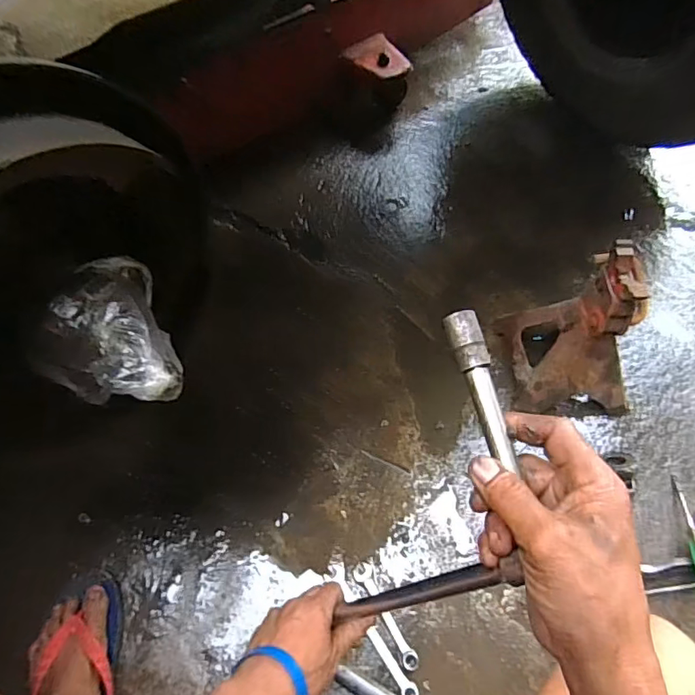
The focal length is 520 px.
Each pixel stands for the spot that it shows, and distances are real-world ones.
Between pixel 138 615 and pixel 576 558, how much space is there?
664mm

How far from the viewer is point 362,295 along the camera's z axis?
0.963m

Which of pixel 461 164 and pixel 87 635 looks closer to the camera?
pixel 87 635

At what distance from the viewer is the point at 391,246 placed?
1044 mm

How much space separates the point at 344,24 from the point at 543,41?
1.498 ft

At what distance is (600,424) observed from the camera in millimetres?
859

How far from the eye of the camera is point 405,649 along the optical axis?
0.697m

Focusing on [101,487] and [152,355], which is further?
[101,487]

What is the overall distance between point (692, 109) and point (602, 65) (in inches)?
8.60

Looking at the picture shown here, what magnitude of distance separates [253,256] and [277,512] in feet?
1.643

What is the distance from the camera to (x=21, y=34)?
54.32 inches

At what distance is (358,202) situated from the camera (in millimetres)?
1099

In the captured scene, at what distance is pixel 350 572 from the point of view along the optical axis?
2.427 ft

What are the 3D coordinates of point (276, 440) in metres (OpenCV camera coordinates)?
(-0.115, 0.151, 0.841)

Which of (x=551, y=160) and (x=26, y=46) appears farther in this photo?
(x=26, y=46)

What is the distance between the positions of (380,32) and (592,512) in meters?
1.250

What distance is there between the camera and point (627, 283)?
712 millimetres

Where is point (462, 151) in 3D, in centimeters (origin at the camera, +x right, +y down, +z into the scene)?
(25.9, -44.1, 117.0)

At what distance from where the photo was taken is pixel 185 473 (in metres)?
0.812

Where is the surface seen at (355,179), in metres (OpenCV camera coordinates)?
(0.018, -0.368, 1.133)

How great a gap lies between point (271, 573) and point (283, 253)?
58.8cm

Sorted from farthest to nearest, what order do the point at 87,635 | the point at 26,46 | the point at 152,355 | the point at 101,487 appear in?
the point at 26,46, the point at 101,487, the point at 87,635, the point at 152,355

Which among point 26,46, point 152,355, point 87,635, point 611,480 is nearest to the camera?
point 611,480
